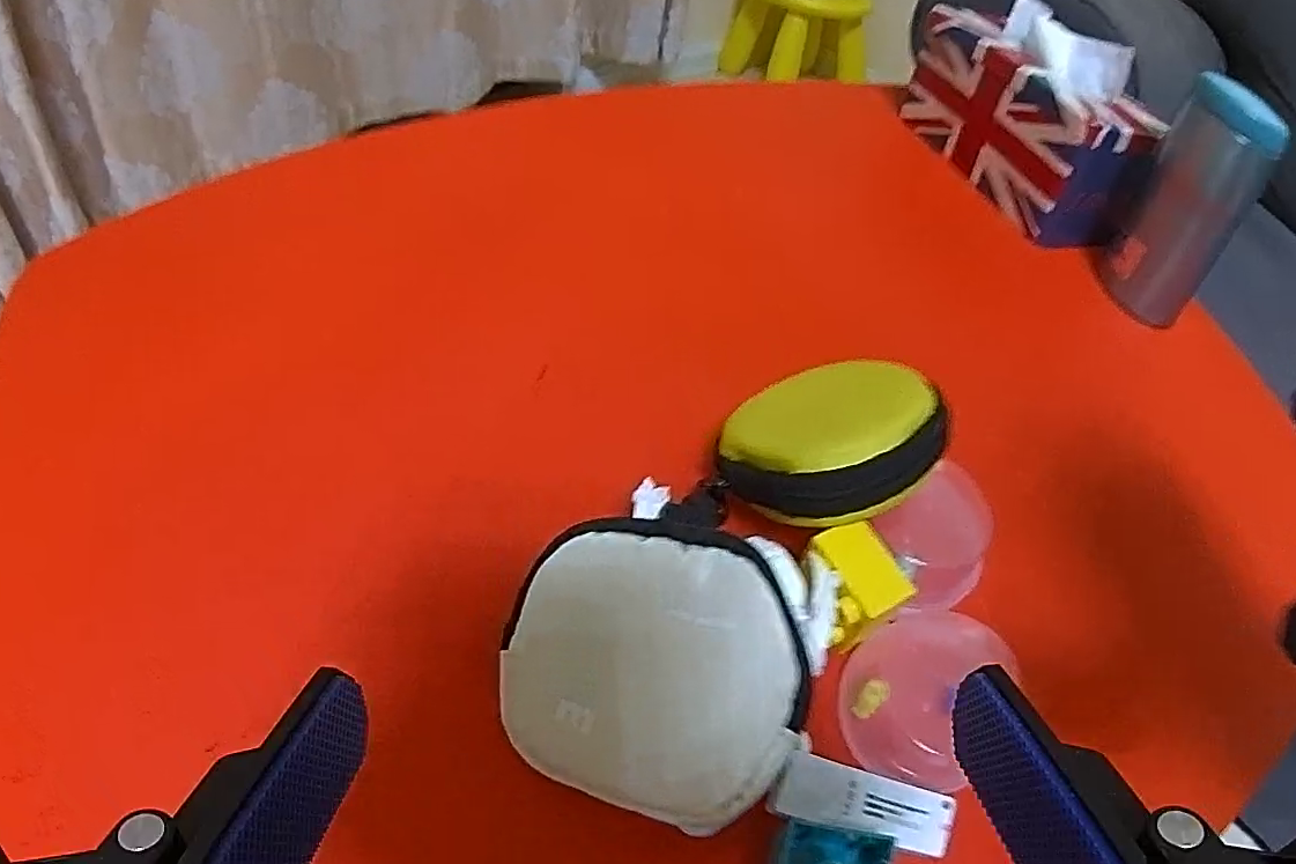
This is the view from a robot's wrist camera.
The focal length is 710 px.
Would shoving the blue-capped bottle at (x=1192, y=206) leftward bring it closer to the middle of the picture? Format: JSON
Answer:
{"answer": "yes"}
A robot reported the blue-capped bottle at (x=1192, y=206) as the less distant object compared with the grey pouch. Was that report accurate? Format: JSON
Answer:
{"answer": "no"}
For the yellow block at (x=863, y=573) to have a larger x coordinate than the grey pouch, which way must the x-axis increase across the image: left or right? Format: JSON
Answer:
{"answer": "right"}
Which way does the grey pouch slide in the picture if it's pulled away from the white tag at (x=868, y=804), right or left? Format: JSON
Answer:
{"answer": "left"}
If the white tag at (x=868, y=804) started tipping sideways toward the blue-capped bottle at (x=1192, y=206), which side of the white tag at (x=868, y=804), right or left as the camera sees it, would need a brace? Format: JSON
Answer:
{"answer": "right"}
